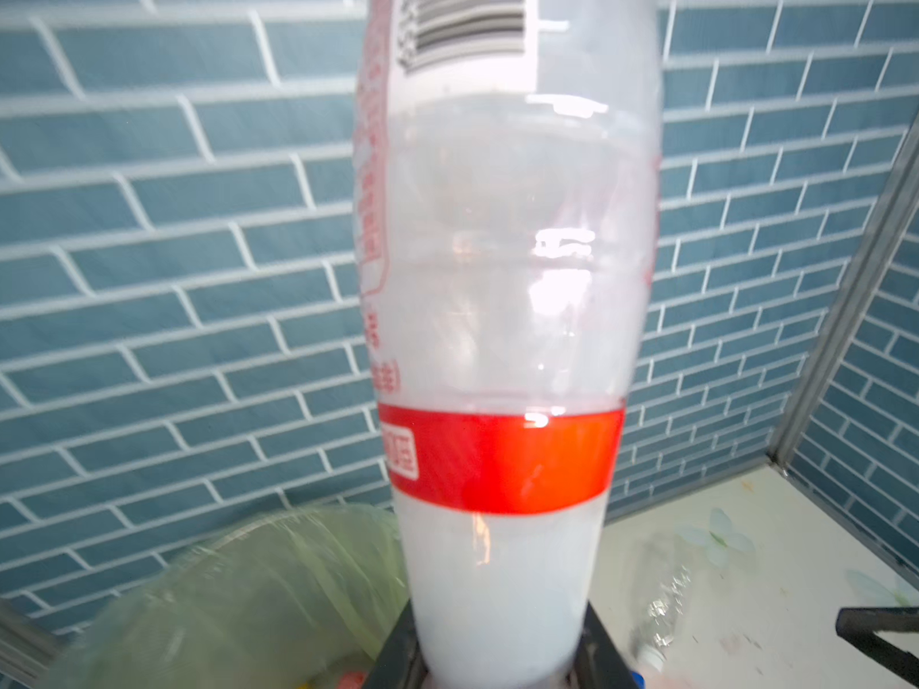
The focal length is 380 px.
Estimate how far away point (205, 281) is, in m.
0.343
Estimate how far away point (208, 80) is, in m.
0.278
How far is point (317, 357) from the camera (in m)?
0.411
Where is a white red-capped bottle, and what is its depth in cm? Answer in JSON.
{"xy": [510, 94], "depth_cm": 4.8}
